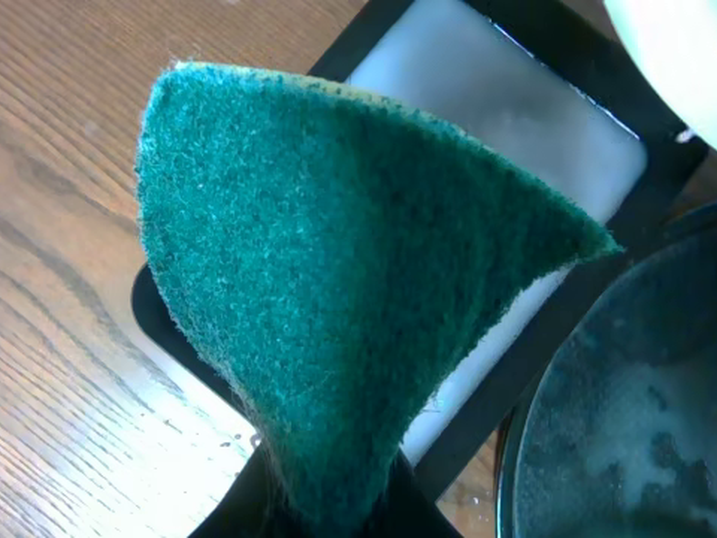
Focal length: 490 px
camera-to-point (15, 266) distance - 27.1 cm.
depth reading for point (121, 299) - 27.4 cm.
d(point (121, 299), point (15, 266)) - 6.6 cm.
